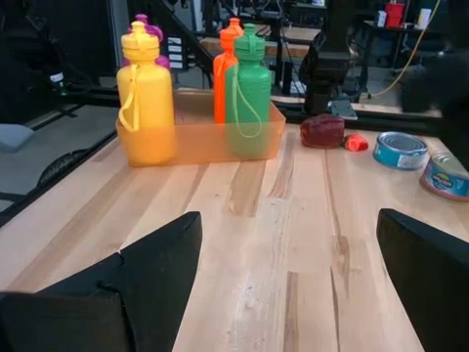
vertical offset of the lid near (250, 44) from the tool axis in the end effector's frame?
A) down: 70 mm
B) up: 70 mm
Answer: B)
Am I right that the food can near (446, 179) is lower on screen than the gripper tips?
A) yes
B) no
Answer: B)
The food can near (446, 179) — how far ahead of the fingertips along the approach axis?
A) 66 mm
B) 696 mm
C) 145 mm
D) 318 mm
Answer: D)
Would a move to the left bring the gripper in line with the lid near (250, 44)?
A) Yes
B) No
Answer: A)
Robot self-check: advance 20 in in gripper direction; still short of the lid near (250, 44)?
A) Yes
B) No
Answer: B)
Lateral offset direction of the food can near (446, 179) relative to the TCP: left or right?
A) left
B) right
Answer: B)
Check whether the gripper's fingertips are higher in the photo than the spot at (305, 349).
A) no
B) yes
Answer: B)
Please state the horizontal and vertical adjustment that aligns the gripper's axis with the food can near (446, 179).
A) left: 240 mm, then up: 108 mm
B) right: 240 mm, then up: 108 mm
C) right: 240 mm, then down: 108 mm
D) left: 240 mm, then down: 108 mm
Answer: C)
